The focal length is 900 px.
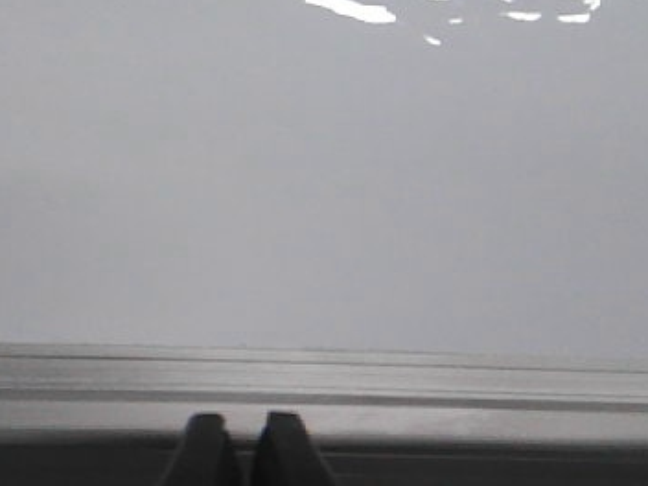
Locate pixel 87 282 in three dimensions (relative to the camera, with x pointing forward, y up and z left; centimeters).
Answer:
(18.9, -0.8, 5.0)

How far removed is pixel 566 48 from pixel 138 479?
0.131 metres

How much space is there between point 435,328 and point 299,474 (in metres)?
0.104

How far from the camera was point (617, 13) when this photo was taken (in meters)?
0.212

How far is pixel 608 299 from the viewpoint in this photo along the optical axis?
0.661 ft

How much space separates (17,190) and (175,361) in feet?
0.166

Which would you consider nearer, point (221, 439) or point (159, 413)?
point (221, 439)

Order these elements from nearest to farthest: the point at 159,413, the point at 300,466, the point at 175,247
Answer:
the point at 300,466 → the point at 159,413 → the point at 175,247

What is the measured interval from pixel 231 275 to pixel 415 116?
0.177ft

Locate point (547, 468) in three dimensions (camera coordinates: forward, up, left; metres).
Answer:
(0.182, -0.044, -0.043)

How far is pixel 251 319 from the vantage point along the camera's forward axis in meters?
0.191

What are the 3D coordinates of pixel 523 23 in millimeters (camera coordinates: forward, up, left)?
(209, 50, -45)

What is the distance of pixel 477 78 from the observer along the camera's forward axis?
206 millimetres

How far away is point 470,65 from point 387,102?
2.1 centimetres

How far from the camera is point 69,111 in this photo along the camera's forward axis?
0.638ft

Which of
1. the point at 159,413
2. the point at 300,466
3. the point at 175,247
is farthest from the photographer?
the point at 175,247

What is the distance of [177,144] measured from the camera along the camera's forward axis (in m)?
0.196

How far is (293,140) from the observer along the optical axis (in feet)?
0.651

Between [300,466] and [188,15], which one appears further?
[188,15]

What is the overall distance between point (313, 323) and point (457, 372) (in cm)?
3.1

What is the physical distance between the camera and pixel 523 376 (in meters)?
0.195

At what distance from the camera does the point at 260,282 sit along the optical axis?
19.2cm

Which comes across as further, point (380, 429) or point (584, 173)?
point (584, 173)
